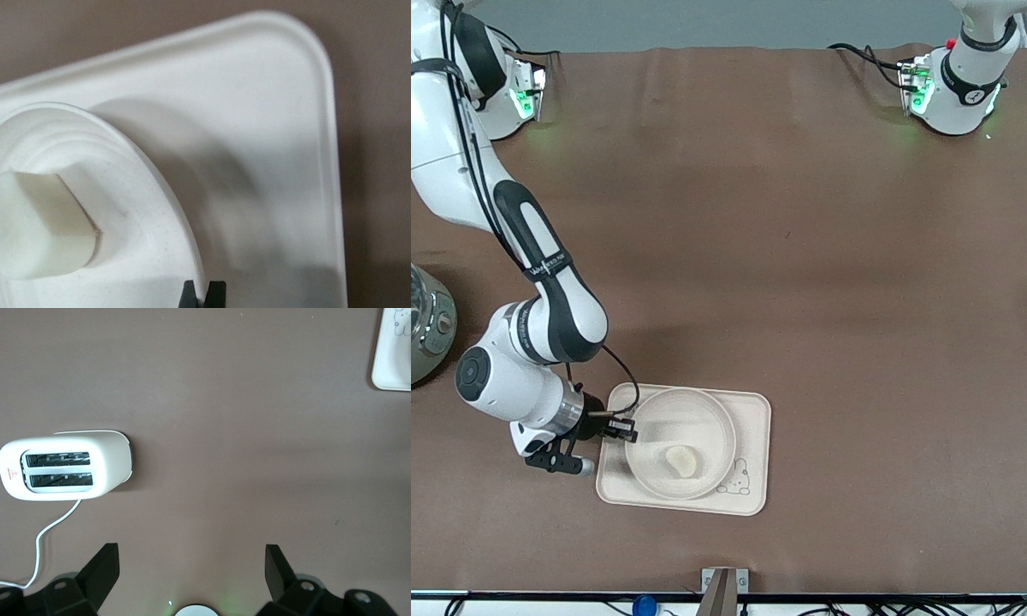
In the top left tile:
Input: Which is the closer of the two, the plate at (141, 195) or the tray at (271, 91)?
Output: tray
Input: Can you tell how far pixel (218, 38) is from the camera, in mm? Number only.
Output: 177
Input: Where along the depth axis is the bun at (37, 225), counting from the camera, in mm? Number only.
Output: 196
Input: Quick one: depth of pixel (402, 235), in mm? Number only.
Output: 137
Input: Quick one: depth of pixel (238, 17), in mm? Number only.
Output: 170
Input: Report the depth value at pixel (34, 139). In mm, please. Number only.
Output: 225
